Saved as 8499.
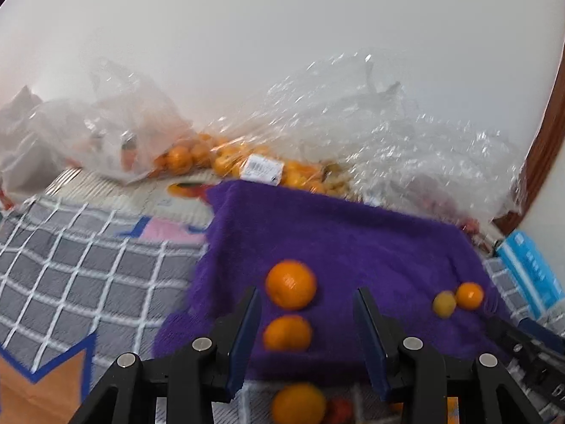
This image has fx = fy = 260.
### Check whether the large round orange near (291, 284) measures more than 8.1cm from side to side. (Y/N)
N

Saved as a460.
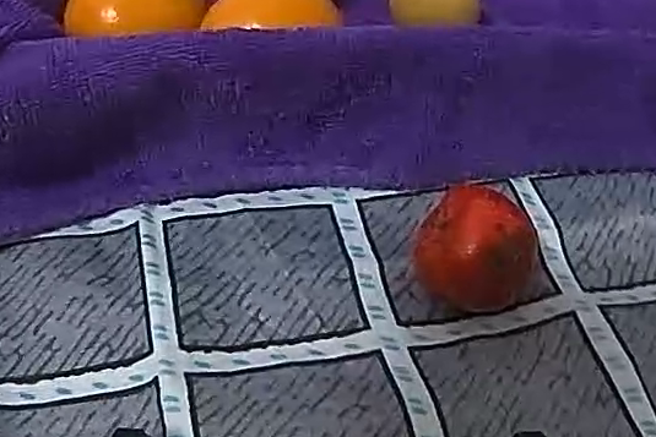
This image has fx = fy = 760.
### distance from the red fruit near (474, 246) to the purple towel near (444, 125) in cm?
3.3cm

